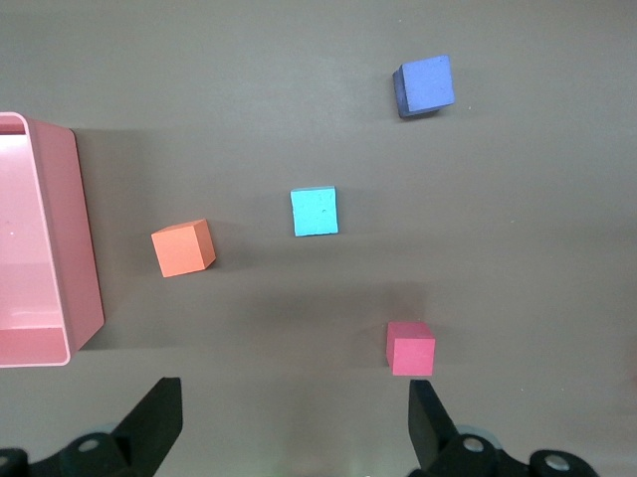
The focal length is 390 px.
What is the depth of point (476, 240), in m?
0.580
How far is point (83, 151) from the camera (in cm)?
54.8
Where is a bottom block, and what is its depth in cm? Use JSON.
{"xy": [410, 338], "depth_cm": 55.3}
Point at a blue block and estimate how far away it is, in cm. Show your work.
Position in the image: (423, 81)
Opposite edges: (419, 60), (429, 111)
Apparent size = √((429 - 419)² + (111 - 60)²) = 52 px
True size ≈ 6.2 cm
Distance from the camera = focal length × true size / apparent size = 390 × 6.2 / 52 = 46.5 cm
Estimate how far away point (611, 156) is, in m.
0.554
